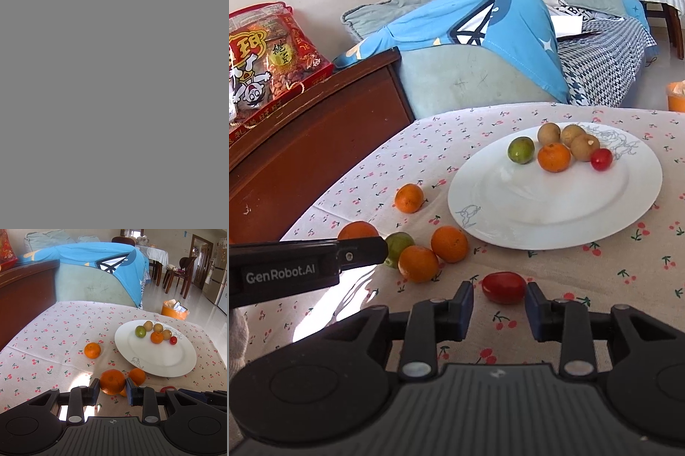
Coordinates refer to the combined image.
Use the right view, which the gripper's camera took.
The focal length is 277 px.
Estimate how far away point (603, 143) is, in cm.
27.3
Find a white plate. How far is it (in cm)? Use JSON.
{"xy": [631, 211], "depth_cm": 18.6}
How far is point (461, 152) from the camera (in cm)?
36.3
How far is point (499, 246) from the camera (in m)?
0.214
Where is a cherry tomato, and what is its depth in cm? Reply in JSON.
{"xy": [503, 288], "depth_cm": 16.0}
